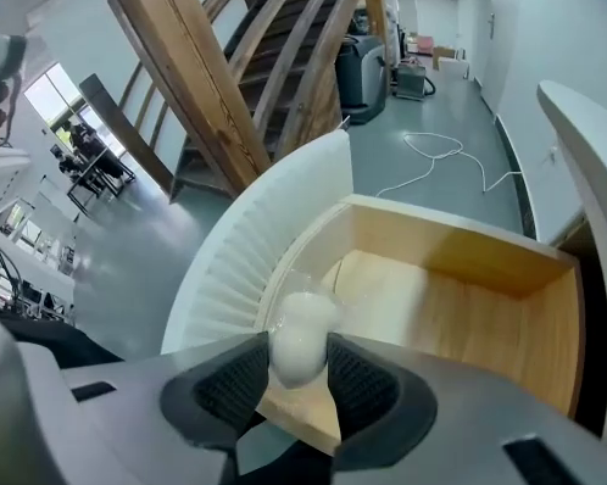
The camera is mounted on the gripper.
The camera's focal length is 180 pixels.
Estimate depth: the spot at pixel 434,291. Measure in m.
approximately 0.22m
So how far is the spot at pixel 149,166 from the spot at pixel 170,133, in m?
approximately 0.37m
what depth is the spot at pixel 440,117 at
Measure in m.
approximately 1.31m
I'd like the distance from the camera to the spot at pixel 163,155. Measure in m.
approximately 1.38m
